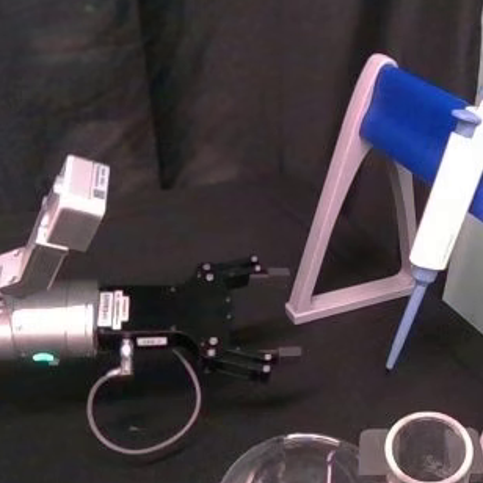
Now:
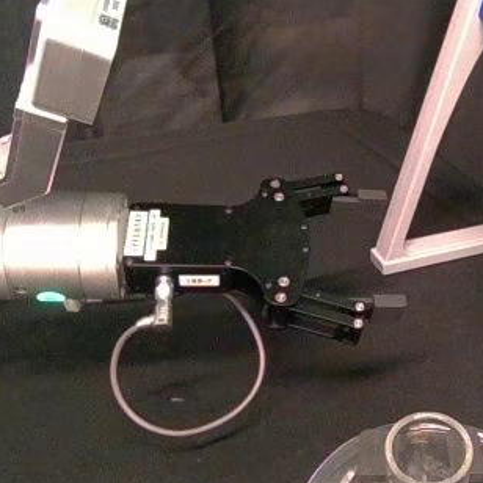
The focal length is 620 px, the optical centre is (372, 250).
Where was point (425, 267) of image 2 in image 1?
[327, 317]
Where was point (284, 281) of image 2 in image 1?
[214, 341]
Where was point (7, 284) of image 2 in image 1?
[13, 350]
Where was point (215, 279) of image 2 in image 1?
[163, 340]
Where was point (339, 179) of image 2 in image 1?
[254, 260]
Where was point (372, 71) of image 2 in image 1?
[291, 143]
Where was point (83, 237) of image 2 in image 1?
[69, 315]
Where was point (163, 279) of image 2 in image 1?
[126, 342]
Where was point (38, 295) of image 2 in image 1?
[34, 356]
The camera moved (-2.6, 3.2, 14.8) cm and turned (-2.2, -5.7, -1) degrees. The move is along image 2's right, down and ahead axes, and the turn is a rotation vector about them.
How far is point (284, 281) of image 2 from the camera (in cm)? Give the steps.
In image 1: (214, 341)
Lens distortion: small
With the camera's turn undone = (214, 341) rotated by (2.2, 5.7, 1) degrees = (278, 313)
Shift in y = 313 - 281 = 32 px
Pixels from centre = 313 - 250 = 63 px
Depth = (focal length * move down - pixels from centre * move ahead) / shift = (620 * 3.2 - 63 * 14.8) / 32 = (1984 - 932.4) / 32 = 1051.6 / 32 = 32.9 cm
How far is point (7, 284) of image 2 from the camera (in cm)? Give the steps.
In image 1: (13, 350)
Lens distortion: small
With the camera's turn undone = (13, 350) rotated by (2.2, 5.7, 1) degrees = (91, 316)
Shift in x = 91 - 7 = 84 px
Pixels from centre = 91 - 372 = -281 px
Depth = (focal length * move right - pixels from centre * move ahead) / shift = (620 * (-2.6) - (-281) * 14.8) / 84 = (-1612 - (-4158.8)) / 84 = 2546.8 / 84 = 30.3 cm
